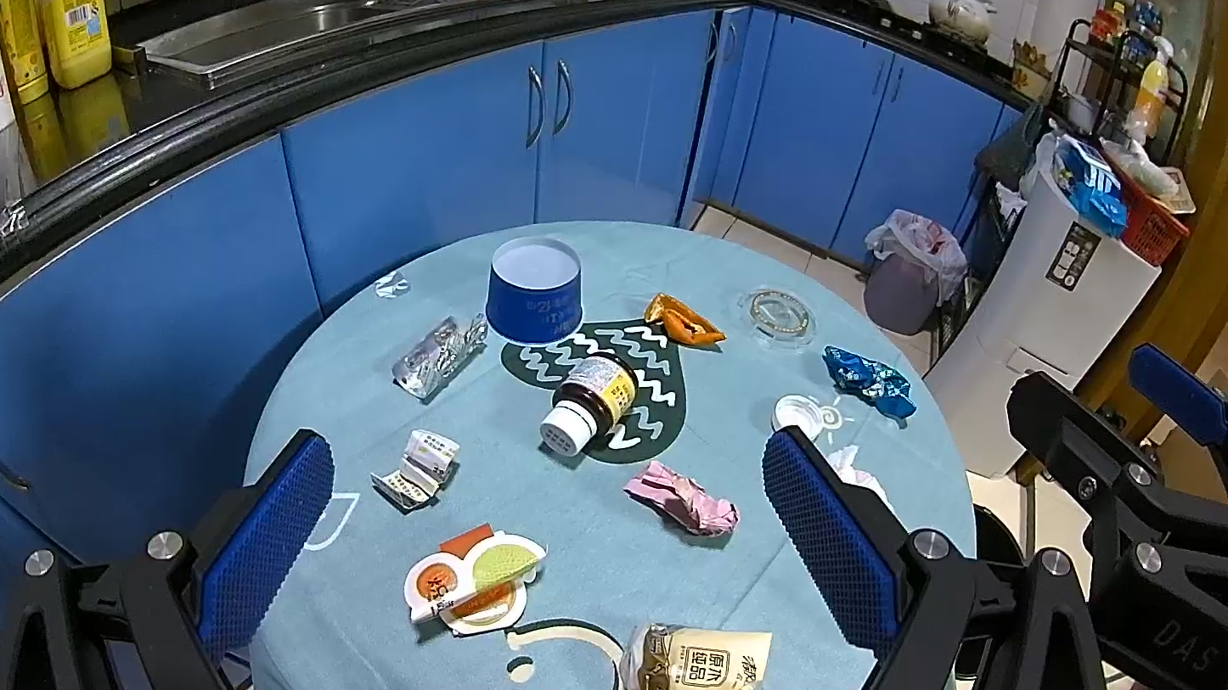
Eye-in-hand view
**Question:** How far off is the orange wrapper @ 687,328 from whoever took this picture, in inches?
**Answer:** Approx. 17.0in.

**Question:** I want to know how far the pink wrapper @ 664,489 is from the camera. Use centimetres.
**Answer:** Approx. 30.9cm.

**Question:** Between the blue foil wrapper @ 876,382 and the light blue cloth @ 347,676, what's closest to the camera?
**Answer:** The light blue cloth.

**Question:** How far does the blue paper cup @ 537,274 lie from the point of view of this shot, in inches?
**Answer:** Approx. 15.8in.

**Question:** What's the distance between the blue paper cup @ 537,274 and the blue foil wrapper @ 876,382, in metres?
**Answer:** Approx. 0.294m.

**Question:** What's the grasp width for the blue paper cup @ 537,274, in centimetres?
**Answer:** Approx. 7.0cm.

